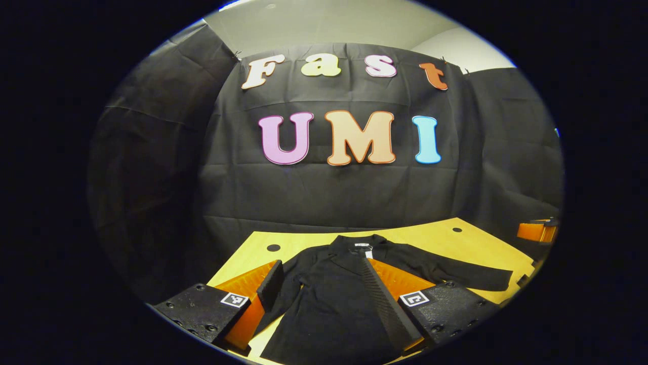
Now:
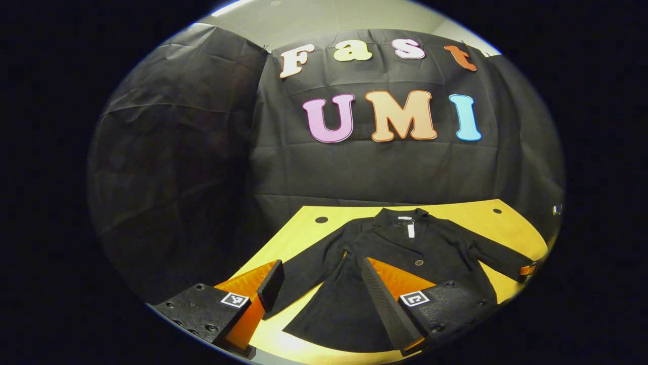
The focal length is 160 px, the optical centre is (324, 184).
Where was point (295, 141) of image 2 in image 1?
[247, 161]
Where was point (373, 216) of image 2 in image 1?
[328, 244]
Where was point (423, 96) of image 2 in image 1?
[385, 117]
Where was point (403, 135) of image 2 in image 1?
[360, 158]
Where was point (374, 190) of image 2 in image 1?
[328, 215]
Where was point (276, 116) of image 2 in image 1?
[230, 131]
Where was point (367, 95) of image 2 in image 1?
[327, 115]
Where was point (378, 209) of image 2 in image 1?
[333, 236]
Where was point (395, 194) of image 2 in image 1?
[350, 219]
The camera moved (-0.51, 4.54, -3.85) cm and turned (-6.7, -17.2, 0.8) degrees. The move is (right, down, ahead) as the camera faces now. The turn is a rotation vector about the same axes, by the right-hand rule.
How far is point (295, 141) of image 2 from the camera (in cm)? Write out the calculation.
Match in image 1: (247, 161)
Lens distortion: too large to triangulate
Estimated depth ≈ 89.7 cm
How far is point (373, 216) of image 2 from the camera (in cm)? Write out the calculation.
Match in image 1: (328, 244)
Lens distortion: too large to triangulate
Estimated depth ≈ 61.5 cm
